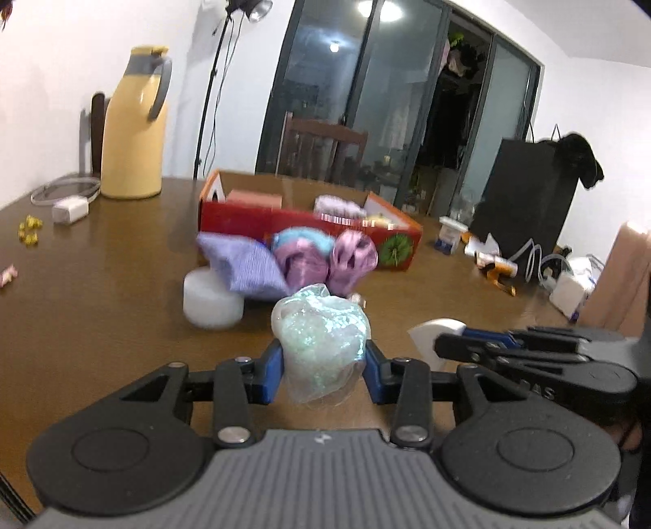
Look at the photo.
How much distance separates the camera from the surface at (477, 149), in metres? 2.282 m
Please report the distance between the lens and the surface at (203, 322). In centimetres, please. 25.1 cm
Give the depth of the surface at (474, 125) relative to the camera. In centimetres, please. 215.4 cm
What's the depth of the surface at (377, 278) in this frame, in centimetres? 42.7 cm
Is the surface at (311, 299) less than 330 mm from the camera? yes
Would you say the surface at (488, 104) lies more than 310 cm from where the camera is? no
